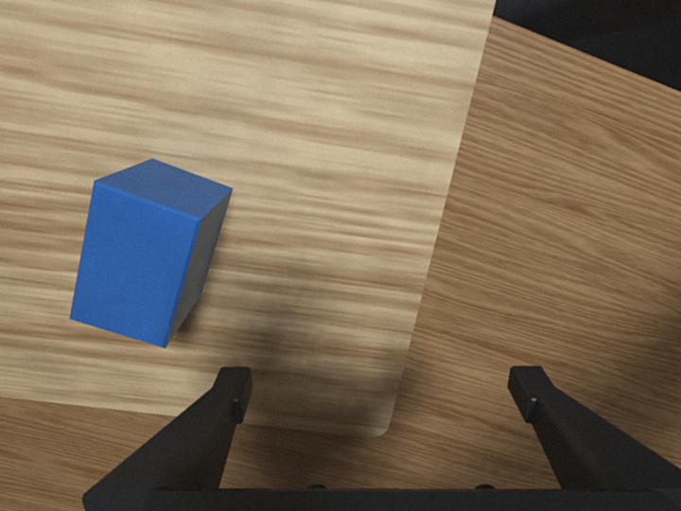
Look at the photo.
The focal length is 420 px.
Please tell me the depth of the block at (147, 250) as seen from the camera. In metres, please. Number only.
0.208
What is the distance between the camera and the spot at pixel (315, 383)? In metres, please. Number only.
0.324
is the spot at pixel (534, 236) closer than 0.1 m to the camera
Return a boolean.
false
